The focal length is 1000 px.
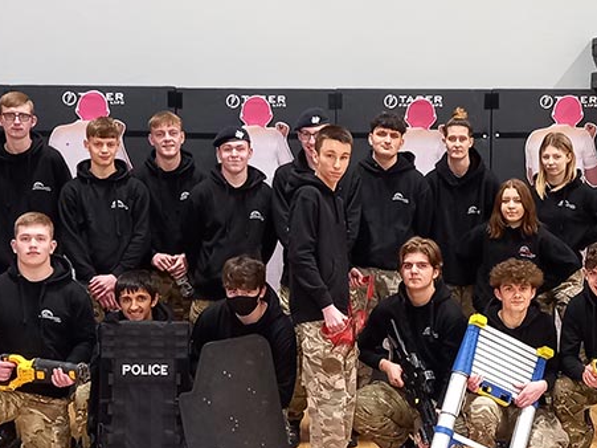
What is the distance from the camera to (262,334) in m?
4.88

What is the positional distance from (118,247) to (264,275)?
103cm

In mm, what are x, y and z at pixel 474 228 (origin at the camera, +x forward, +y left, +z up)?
(5458, -964, -25)

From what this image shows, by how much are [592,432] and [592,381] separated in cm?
38

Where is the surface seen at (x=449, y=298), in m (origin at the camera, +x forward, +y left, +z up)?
(4.93, -0.75, -0.37)

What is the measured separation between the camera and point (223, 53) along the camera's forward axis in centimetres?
730

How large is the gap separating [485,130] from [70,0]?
305 cm

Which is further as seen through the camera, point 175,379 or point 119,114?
point 119,114

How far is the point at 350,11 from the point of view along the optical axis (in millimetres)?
7318

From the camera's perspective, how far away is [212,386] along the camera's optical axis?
15.5 feet

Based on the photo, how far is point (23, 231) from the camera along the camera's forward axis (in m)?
4.80

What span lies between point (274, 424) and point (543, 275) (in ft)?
5.26

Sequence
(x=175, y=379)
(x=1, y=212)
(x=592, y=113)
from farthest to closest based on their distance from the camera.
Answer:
(x=592, y=113)
(x=1, y=212)
(x=175, y=379)

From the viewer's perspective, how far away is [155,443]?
4.67m

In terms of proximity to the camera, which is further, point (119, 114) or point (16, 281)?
point (119, 114)

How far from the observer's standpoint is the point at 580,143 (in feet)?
22.5

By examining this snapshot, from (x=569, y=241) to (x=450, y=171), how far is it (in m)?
0.77

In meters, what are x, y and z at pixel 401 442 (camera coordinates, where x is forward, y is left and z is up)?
(4.93, -0.51, -1.08)

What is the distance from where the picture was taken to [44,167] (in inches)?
227

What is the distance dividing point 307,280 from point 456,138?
5.08ft

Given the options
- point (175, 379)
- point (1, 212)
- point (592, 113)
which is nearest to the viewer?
point (175, 379)

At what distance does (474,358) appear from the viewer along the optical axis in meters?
4.64
